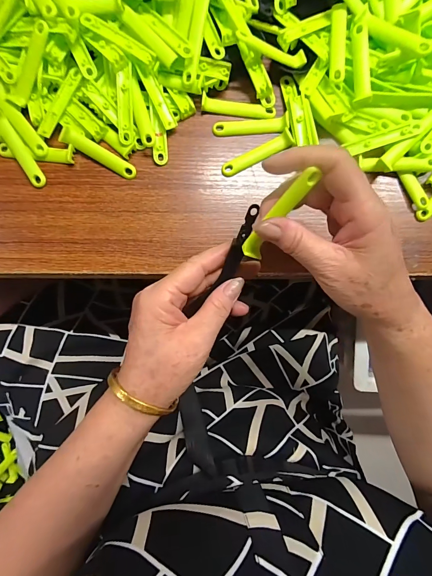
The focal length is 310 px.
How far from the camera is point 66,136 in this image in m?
0.305

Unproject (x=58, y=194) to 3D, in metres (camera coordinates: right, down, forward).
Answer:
(-0.159, -0.095, 0.318)

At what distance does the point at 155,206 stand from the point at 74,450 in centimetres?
22.8

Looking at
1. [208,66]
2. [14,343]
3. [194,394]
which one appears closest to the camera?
[208,66]

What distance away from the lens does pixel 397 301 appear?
0.224 meters

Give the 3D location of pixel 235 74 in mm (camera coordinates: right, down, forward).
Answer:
(21, -223, 328)

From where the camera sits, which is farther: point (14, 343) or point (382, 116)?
point (14, 343)

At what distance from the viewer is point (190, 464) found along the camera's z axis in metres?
0.308

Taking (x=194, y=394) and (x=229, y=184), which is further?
(x=194, y=394)

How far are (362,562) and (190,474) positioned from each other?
16.9 centimetres

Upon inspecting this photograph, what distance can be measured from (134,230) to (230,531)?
0.260 m

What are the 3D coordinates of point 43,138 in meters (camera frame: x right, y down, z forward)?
(-0.172, -0.149, 0.312)

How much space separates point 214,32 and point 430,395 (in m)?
0.377

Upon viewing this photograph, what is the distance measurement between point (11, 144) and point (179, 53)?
187 millimetres

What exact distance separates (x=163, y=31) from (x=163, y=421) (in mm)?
395

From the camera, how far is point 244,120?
1.058ft

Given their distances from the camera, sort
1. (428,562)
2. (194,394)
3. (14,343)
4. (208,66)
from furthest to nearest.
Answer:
(14,343) > (194,394) > (208,66) > (428,562)

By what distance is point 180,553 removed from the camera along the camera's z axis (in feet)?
0.612

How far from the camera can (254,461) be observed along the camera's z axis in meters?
0.316

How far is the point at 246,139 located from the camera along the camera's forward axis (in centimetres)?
32.3

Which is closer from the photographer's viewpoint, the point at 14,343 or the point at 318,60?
the point at 318,60

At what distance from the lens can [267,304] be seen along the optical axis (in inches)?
18.90

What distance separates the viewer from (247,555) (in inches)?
7.36
